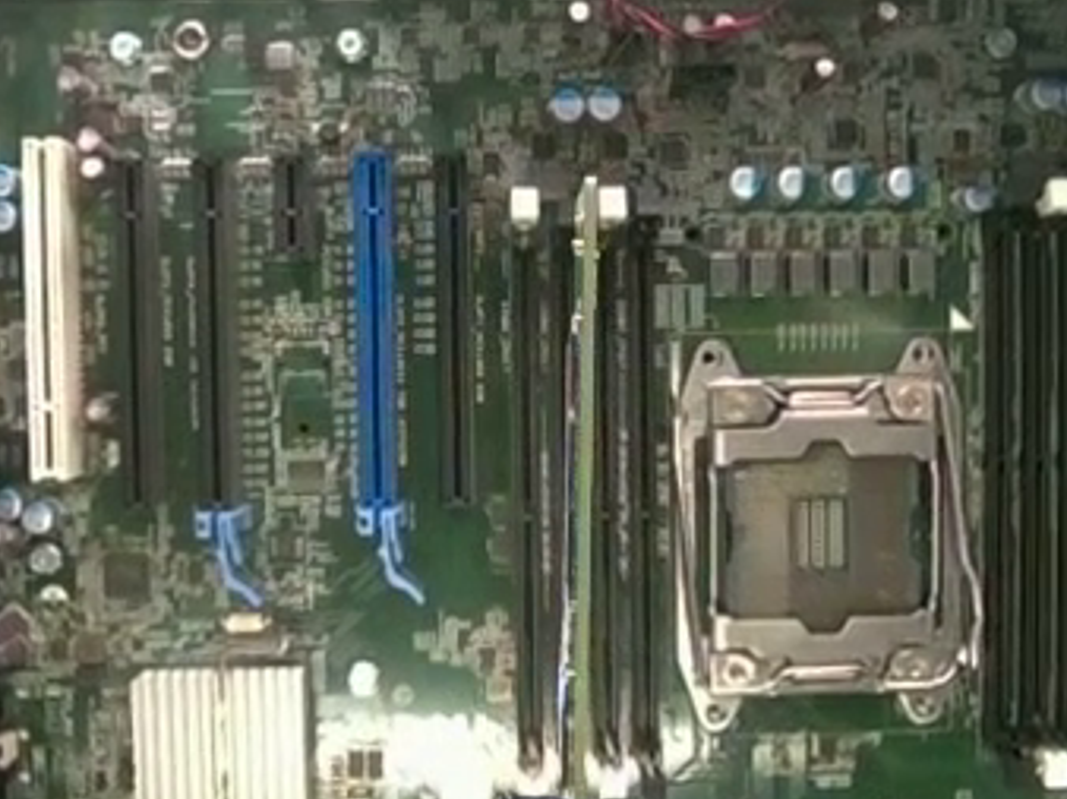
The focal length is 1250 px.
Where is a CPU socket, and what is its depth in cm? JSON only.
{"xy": [822, 563], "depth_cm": 32.9}
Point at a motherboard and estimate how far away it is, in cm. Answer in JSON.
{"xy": [494, 399], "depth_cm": 32.8}
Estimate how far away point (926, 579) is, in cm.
33.0
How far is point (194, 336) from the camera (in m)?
0.324
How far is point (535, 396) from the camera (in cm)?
32.7
